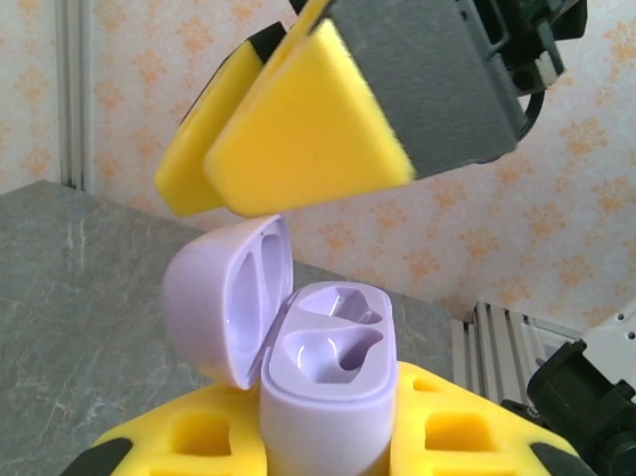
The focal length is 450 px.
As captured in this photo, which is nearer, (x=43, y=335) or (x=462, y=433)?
(x=462, y=433)

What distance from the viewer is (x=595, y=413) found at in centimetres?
33.8

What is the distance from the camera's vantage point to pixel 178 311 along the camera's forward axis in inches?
2.49

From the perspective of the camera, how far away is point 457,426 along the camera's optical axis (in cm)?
7.1

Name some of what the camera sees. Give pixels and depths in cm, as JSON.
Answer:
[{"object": "pale lilac charging case", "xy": [328, 408], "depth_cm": 5.7}]

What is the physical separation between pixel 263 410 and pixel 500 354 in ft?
1.992

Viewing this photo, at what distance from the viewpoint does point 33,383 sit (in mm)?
411

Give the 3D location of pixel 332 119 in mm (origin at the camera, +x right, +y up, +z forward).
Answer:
(3, 22, 84)

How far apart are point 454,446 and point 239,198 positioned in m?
0.061

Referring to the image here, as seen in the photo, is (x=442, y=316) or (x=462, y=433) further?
(x=442, y=316)

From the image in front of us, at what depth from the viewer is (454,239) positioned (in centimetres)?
68.1

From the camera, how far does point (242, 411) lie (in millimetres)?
73

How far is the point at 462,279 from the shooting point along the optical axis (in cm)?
70.4

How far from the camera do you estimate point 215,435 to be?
0.073m

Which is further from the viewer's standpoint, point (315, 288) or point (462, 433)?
point (315, 288)

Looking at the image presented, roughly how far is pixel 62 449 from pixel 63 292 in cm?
21.4

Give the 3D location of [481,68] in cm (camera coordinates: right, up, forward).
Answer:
(3.5, 3.6, 9.4)

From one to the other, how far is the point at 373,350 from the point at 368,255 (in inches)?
26.04
